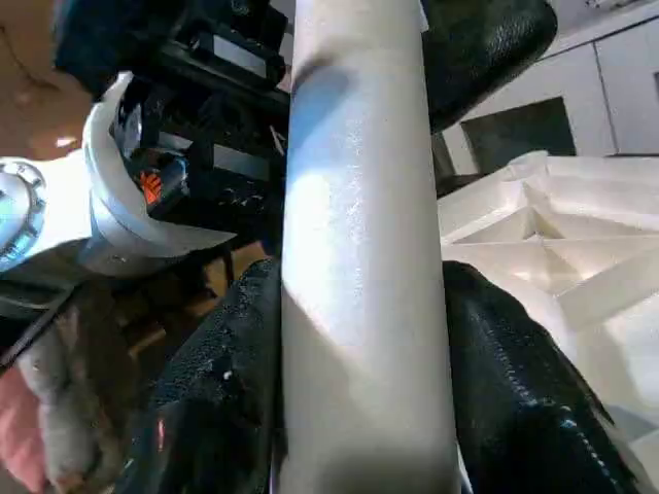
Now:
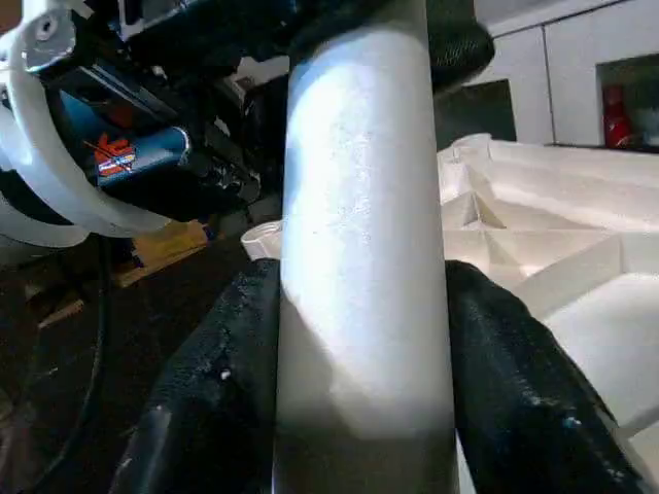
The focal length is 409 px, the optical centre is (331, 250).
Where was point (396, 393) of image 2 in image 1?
moved
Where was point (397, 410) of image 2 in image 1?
moved
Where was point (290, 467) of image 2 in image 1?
moved
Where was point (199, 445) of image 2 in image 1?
on the gripper
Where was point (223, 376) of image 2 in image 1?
on the gripper
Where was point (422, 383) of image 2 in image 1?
moved
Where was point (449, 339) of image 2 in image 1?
on the gripper
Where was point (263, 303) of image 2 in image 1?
on the gripper
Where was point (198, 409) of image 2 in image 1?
on the gripper
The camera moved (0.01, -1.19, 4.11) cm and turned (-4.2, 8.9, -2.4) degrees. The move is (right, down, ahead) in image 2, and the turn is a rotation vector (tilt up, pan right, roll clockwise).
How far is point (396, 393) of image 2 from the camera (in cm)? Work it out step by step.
In image 1: it moved, so can't triangulate
Estimated depth ~ 7.7 cm
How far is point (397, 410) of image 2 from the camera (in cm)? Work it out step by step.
In image 1: it moved, so can't triangulate
Estimated depth ~ 7.6 cm
